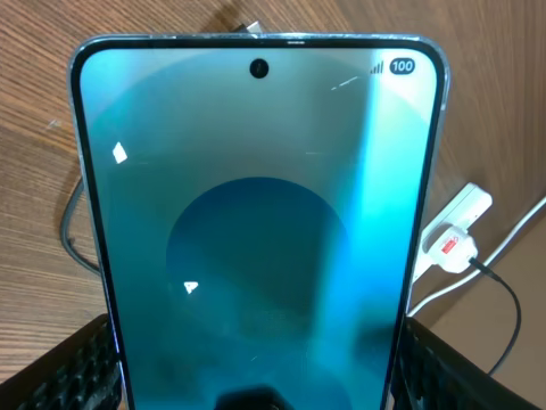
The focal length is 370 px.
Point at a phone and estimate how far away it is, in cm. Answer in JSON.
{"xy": [258, 134], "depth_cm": 7.1}
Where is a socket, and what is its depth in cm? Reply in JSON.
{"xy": [463, 211], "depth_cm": 44.8}
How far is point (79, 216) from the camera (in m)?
0.21
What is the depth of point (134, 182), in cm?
7.5
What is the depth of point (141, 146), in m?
0.07
